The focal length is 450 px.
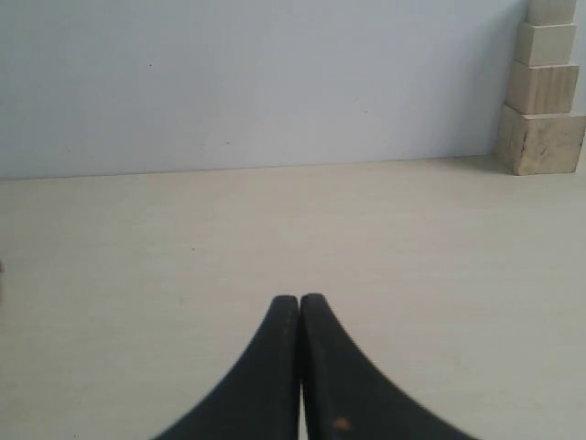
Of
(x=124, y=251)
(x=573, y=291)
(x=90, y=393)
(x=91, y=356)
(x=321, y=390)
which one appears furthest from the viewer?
(x=124, y=251)

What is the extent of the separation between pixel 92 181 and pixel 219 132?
0.206m

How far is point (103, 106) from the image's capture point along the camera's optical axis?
0.644m

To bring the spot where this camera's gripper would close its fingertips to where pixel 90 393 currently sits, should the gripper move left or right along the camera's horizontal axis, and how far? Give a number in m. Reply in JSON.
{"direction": "left", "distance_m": 0.155}

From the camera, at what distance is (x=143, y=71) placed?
0.619 meters

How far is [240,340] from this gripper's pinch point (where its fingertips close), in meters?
0.281

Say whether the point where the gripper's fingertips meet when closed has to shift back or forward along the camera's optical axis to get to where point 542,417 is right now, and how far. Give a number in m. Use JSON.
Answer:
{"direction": "forward", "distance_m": 0.188}

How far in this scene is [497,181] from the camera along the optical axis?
619mm

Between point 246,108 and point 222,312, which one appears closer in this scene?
point 222,312

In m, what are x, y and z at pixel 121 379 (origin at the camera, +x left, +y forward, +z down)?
(0.133, 0.356, 0.139)

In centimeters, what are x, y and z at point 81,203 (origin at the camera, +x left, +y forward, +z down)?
(28.6, 62.1, 0.2)

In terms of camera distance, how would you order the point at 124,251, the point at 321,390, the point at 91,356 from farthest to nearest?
the point at 124,251
the point at 91,356
the point at 321,390

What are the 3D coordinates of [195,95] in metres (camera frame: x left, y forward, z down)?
(0.135, 0.635, -0.149)

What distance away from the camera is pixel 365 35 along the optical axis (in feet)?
1.963

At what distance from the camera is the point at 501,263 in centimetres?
45.8

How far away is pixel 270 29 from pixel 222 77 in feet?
0.298

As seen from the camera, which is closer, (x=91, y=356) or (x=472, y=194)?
(x=91, y=356)

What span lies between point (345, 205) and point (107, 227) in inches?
11.73

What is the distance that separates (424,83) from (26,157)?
59.4cm

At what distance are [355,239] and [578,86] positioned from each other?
40.7cm

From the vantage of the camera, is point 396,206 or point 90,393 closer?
point 90,393

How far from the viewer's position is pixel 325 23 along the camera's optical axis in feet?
1.935

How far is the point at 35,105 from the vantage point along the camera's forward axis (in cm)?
64.5

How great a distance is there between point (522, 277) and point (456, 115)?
29.5 centimetres

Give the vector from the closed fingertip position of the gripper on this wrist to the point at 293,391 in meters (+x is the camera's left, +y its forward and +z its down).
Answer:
(0.001, -0.038, 0.000)

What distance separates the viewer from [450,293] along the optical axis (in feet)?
1.382

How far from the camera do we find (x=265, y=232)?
52.9cm
